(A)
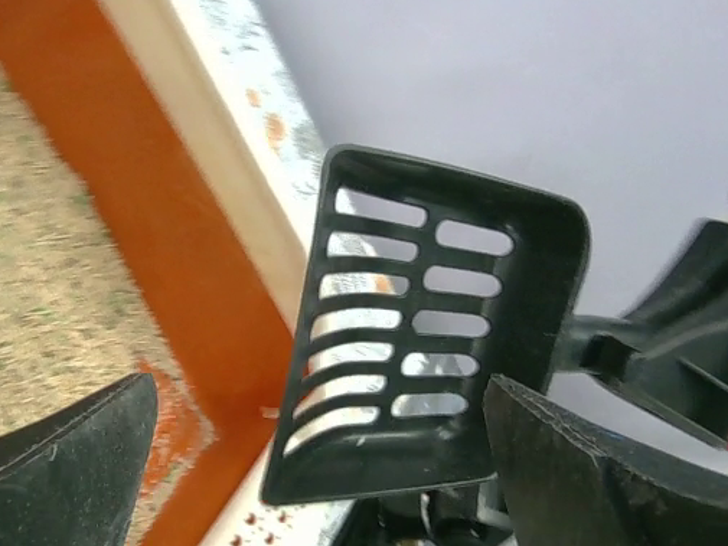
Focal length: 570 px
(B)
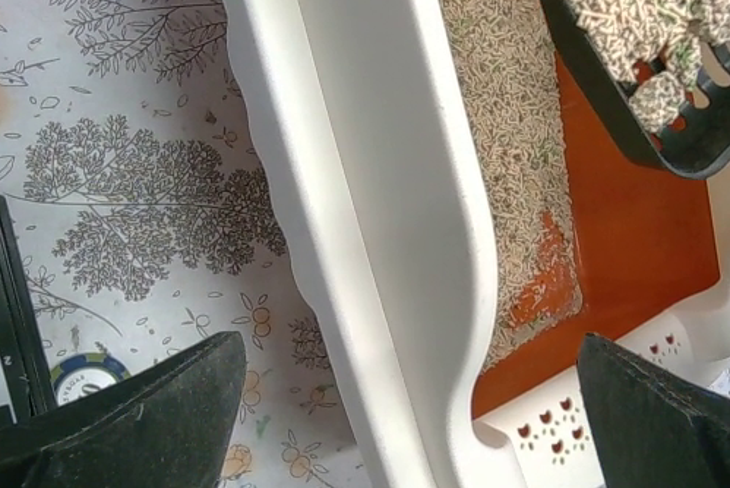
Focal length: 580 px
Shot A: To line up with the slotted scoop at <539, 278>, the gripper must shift right.
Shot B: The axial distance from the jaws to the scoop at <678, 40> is 0.129 metres.
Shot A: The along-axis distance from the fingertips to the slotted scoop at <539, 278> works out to 0.056 metres.
